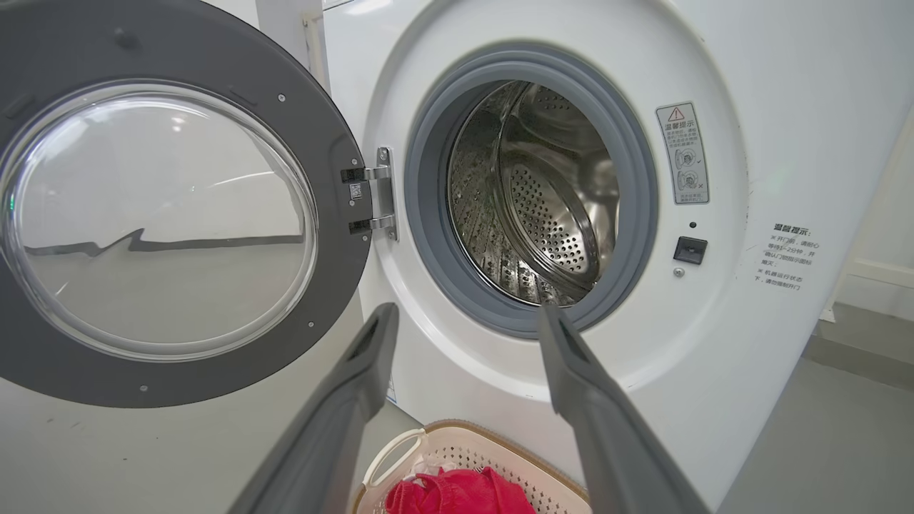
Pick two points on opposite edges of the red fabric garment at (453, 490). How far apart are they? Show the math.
True size ≈ 17.1 cm
Opposite edges: (391, 490), (522, 490)
Size in pixels = 522 − 391 = 131 px
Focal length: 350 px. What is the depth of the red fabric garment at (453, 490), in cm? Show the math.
Distance = focal length × true size ÷ size in pixels = 350 × 17.1 ÷ 131 = 45.7 cm
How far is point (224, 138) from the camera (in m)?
0.37
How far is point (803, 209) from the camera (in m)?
0.23
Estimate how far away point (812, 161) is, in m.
0.22
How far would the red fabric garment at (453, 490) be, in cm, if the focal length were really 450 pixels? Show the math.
Distance = focal length × true size ÷ size in pixels = 450 × 17.1 ÷ 131 = 58.7 cm
